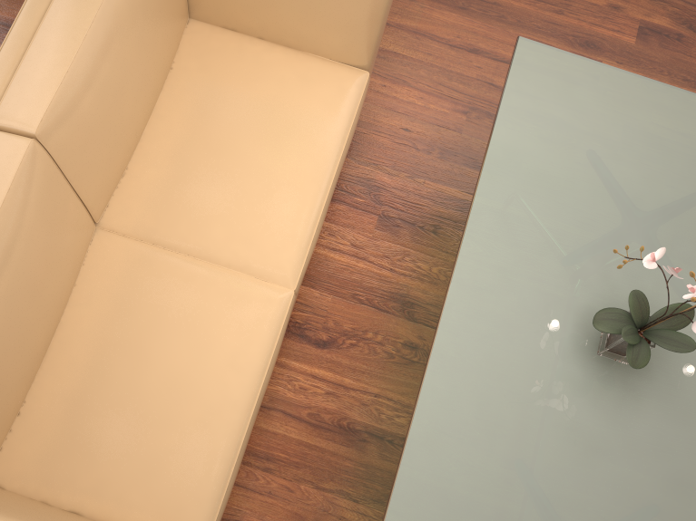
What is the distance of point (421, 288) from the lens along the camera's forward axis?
107 inches

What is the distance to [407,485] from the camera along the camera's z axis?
1.92 meters

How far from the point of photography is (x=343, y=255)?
2.73m

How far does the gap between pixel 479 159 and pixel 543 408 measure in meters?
1.16

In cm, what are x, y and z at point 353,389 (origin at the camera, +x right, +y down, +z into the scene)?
(2, 42, 256)

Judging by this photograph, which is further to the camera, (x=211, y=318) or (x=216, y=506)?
(x=211, y=318)

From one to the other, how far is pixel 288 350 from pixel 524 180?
2.97 ft

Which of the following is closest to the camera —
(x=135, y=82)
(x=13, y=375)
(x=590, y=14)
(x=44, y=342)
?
(x=13, y=375)

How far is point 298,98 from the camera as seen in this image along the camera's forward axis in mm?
2438

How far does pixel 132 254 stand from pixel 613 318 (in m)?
1.28

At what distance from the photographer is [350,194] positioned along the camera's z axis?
2.82 m

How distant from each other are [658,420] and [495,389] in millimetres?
428

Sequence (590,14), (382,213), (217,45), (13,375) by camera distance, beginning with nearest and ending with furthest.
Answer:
(13,375) < (217,45) < (382,213) < (590,14)

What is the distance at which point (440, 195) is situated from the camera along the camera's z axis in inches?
113

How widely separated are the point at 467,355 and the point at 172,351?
0.77m

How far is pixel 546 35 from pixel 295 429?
1.81m

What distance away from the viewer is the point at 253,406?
6.87ft

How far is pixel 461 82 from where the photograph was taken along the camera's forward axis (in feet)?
10.0

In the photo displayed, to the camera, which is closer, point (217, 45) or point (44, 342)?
point (44, 342)

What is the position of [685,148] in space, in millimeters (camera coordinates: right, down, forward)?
(966, -319, 2388)

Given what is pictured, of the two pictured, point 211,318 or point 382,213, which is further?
point 382,213

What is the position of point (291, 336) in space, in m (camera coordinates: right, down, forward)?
(-0.18, 0.25, 2.60)

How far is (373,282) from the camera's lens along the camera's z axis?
2.71 metres
